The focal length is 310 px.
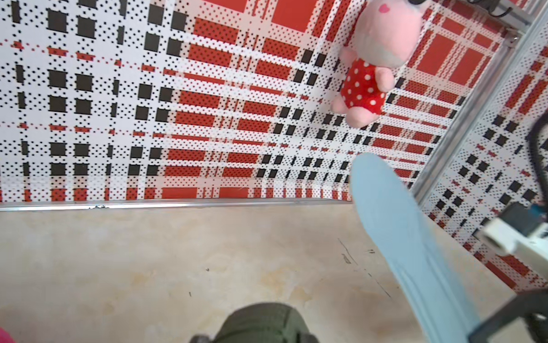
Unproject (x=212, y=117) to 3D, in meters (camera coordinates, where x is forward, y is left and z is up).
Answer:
(0.521, 0.107, 0.086)

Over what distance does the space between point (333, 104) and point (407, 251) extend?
0.999 feet

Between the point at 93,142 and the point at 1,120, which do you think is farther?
the point at 93,142

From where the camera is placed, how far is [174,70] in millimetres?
446

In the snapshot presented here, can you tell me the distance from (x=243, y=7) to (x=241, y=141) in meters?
0.218

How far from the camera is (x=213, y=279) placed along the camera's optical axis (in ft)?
1.382

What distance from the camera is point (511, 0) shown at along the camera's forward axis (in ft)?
2.248

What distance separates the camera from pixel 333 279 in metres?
0.511

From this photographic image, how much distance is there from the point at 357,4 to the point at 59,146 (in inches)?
20.13

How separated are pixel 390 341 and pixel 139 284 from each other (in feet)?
1.157

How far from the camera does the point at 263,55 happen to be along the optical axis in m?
0.501

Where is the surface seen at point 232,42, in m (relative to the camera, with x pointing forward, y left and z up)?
(0.464, 0.064, 0.182)

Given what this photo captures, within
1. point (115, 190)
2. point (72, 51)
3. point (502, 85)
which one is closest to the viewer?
point (72, 51)

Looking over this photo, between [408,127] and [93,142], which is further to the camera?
[408,127]

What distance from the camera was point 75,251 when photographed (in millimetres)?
376

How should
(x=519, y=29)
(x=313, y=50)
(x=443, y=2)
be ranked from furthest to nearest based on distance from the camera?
(x=519, y=29), (x=443, y=2), (x=313, y=50)

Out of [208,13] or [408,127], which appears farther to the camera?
[408,127]

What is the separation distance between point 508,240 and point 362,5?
15.42 inches

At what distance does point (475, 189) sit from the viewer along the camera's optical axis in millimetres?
808

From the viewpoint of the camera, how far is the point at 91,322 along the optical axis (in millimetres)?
314

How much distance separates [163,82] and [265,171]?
11.09 inches

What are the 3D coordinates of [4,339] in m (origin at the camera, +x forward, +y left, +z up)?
(0.219, 0.208, -0.121)

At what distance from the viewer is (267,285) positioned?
17.62 inches
